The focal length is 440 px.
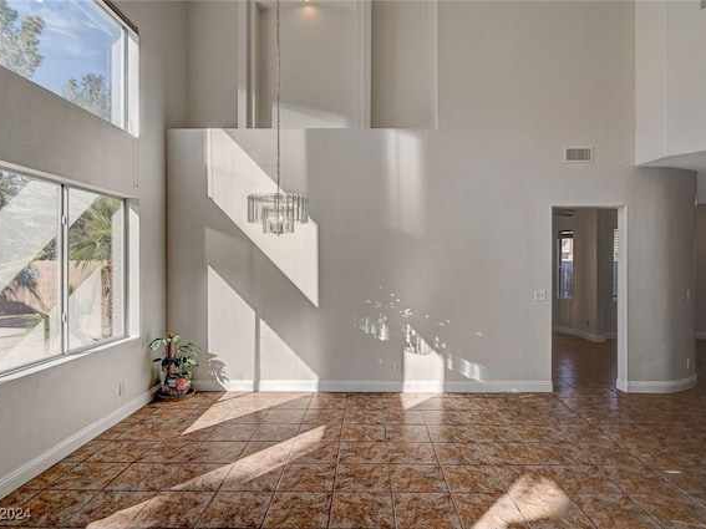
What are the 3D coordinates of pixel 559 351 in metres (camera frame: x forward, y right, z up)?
(7.70, 3.68, -1.55)

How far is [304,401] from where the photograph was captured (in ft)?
17.0

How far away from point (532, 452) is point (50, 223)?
4596 mm

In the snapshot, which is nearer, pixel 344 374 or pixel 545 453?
pixel 545 453

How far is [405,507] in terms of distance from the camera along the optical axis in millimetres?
2942

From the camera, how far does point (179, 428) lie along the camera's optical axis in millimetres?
4380

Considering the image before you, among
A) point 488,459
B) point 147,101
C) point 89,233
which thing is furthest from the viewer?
point 147,101

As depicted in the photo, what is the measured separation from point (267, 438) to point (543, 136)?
4.73 meters

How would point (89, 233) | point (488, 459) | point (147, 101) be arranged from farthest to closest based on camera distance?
point (147, 101) → point (89, 233) → point (488, 459)

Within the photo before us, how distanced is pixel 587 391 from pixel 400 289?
2689 mm

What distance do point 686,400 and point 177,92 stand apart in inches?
291

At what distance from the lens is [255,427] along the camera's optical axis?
4.38 meters

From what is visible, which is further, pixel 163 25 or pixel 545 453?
pixel 163 25

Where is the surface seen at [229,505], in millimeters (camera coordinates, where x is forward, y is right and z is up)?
(2982, -837, -1642)

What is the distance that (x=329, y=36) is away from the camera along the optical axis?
605cm

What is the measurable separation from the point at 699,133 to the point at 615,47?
1654 millimetres

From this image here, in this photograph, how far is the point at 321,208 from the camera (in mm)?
5507

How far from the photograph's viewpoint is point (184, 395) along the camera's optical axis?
5421mm

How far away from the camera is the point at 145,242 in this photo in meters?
5.06

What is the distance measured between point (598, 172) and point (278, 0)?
461 cm

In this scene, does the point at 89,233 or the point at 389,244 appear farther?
the point at 389,244

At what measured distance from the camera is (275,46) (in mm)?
6128

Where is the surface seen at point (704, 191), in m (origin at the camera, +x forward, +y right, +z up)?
(6.79, 5.54, 1.16)
